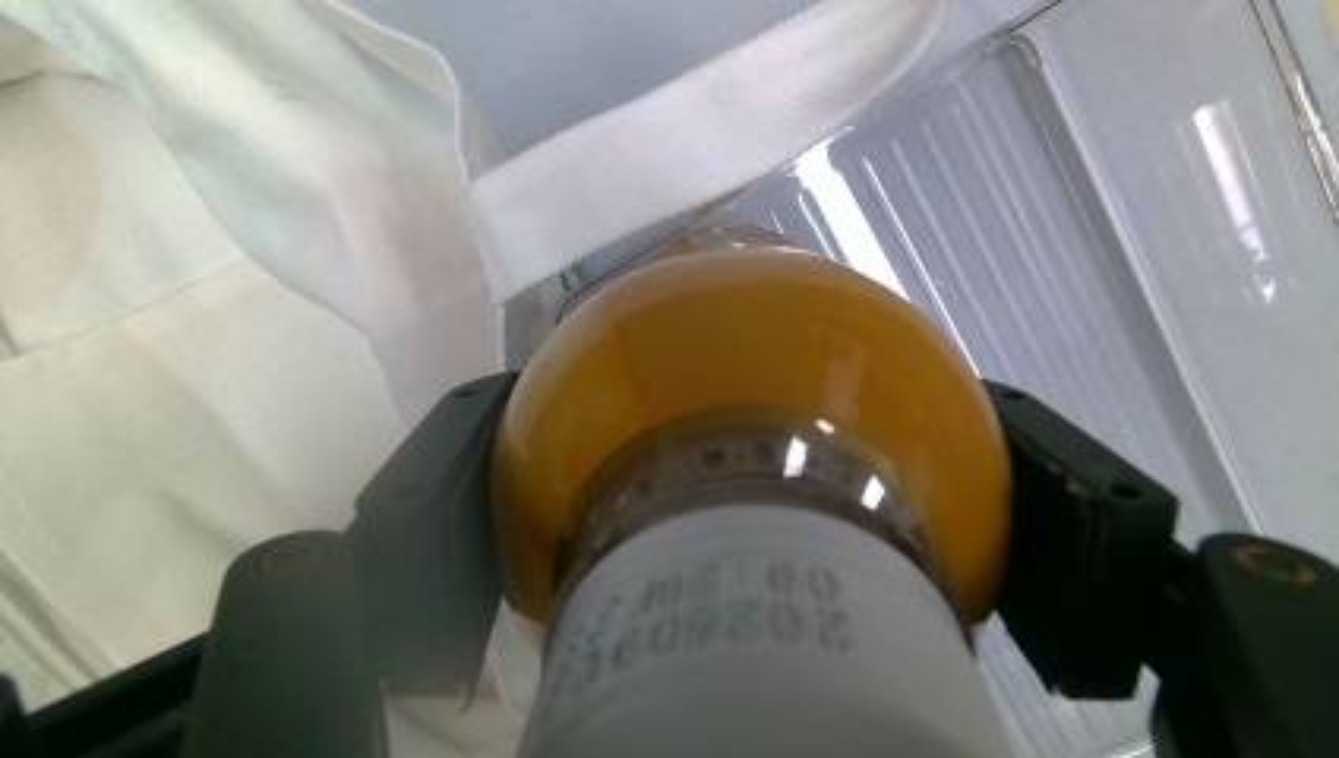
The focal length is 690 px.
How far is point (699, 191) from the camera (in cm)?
13.2
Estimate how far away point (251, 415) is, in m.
0.242
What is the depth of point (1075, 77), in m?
0.207
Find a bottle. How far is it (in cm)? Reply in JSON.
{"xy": [750, 462], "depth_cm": 6.9}
